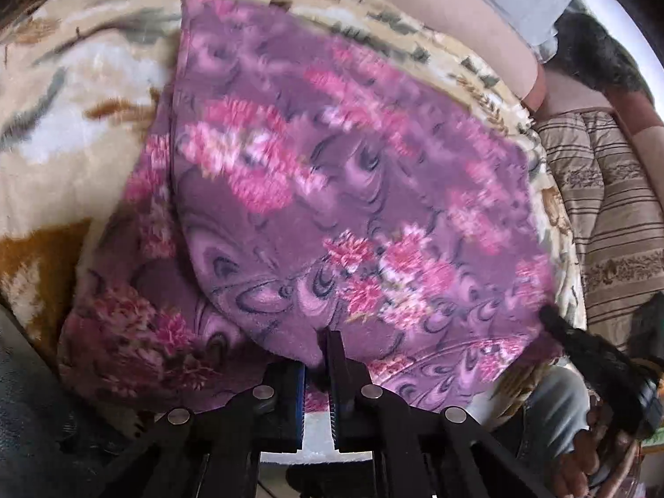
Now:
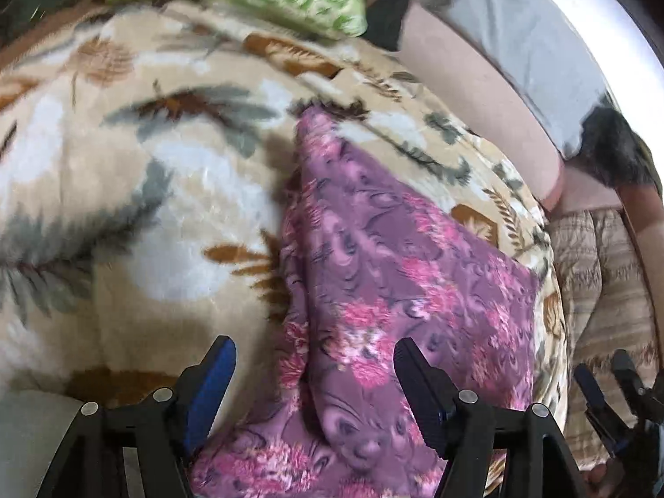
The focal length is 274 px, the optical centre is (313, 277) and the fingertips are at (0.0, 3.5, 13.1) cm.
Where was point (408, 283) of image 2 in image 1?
[315, 92]
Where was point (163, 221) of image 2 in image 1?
[56, 104]
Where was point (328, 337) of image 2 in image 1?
[184, 136]
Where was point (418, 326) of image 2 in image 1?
[336, 137]
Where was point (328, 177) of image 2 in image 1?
[203, 14]
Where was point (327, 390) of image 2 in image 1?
[187, 205]
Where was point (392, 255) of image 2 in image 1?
[289, 66]
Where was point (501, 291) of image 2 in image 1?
[479, 147]
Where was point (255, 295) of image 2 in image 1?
[133, 137]
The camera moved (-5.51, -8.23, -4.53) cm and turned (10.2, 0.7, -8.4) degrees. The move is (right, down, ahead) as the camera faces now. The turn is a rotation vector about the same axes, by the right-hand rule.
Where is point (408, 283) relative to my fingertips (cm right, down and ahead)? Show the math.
Same point in image 1: (315, 92)
Lens distortion: too large to triangulate
Estimated depth ~ 18.8 cm
Right of the camera ~ 6.8 cm
Down from the camera ~ 0.5 cm
From the fingertips = (right, down, depth) - fingertips = (6.8, 0.5, 18.8) - (0.0, 3.5, 13.1) = (6.8, -3.0, 5.7) cm
Would closing now pinch that exact spot? no
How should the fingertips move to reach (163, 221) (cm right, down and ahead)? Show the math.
Same point in image 1: (56, 104)
Lens distortion: too large to triangulate
Estimated depth ~ 14.9 cm
Right of the camera ~ -9.3 cm
Down from the camera ~ -3.4 cm
From the fingertips = (right, down, depth) - fingertips = (-9.3, -3.4, 14.9) - (0.0, 3.5, 13.1) = (-9.3, -6.9, 1.8) cm
Would closing now pinch that exact spot? no
